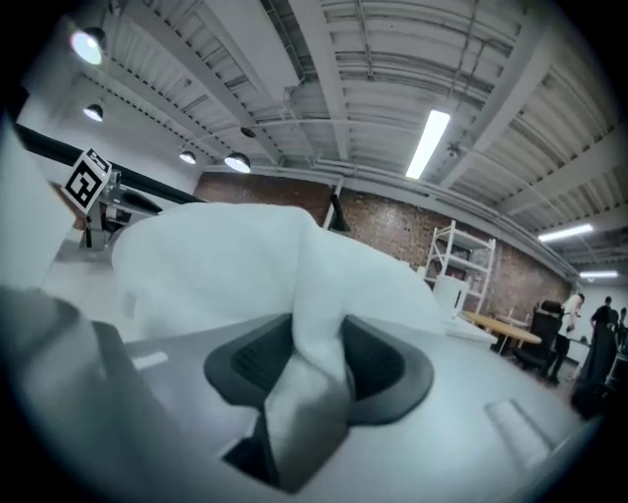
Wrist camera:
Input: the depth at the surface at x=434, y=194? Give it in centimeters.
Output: 223.4 centimeters
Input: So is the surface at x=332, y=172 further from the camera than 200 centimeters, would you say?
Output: yep
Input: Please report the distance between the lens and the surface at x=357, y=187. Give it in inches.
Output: 115.0 inches
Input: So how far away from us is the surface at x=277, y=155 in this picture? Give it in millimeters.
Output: 3352 millimeters
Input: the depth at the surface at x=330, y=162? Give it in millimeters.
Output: 2692 millimeters
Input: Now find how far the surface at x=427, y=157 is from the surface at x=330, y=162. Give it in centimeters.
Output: 178.4 centimeters
